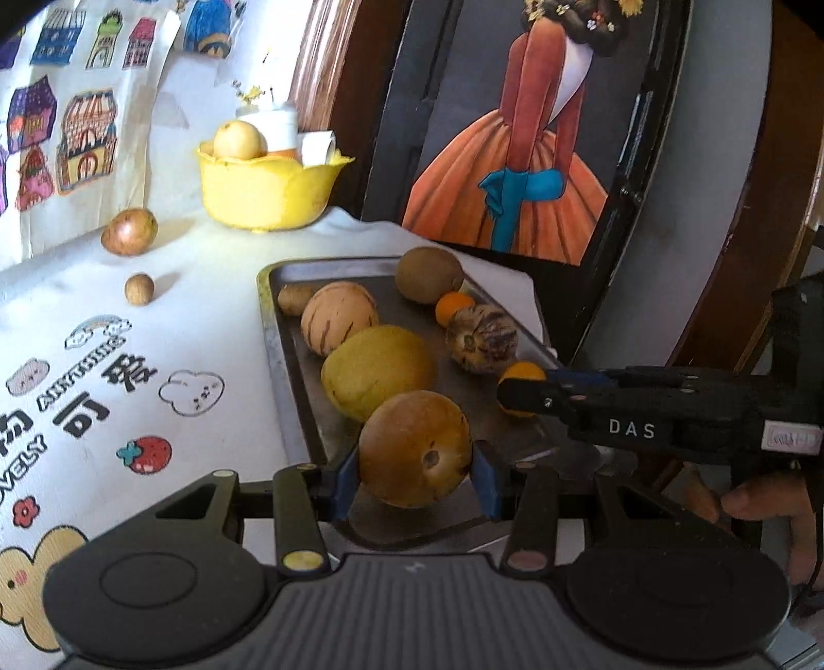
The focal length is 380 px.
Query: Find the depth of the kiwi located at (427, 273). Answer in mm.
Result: About 317mm.
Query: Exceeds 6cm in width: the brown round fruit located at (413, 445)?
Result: No.
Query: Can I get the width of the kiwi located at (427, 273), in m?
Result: About 0.057m.
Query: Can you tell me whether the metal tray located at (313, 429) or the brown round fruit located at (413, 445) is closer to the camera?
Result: The brown round fruit.
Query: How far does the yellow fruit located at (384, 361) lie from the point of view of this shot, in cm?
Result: About 18.8cm.
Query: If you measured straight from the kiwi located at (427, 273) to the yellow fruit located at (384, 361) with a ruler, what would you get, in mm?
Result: About 151mm.
